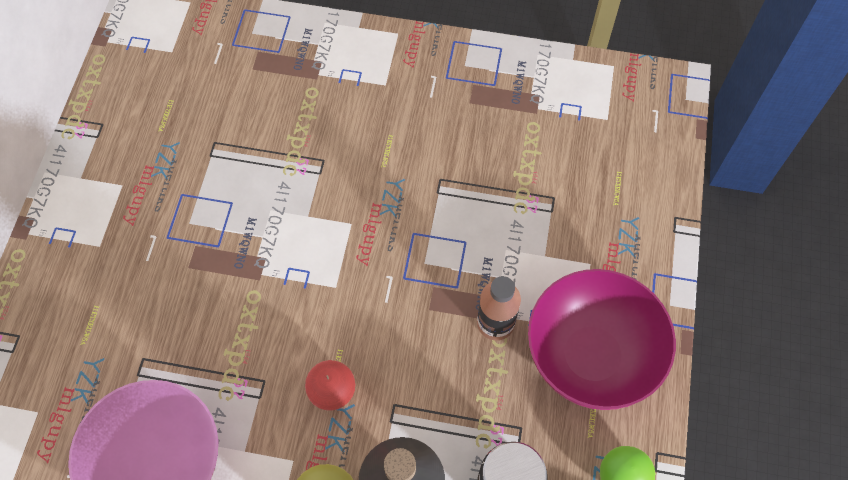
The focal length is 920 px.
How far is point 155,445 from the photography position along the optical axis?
1173 mm

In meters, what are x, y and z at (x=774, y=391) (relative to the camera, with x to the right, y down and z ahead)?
(0.815, 0.352, 2.138)

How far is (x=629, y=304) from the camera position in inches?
48.21

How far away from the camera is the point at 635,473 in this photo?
1.097 metres

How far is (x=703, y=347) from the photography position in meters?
2.184

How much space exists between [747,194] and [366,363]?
1.480 m

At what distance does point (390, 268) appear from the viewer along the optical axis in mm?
1283

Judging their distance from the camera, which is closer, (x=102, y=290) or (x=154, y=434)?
(x=154, y=434)

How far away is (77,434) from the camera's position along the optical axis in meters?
1.116

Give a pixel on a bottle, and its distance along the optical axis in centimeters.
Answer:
(498, 308), 115.0 centimeters

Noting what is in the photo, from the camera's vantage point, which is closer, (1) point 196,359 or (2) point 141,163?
(1) point 196,359

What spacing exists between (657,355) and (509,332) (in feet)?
0.634

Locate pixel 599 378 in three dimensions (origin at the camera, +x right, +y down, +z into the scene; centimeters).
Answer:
(23.1, 18.2, 121.1)

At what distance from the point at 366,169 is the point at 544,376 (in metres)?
0.416

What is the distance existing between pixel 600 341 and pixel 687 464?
3.210ft

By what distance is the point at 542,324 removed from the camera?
121.4 centimetres

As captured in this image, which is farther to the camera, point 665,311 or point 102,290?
point 102,290

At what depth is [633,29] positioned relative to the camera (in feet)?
8.480
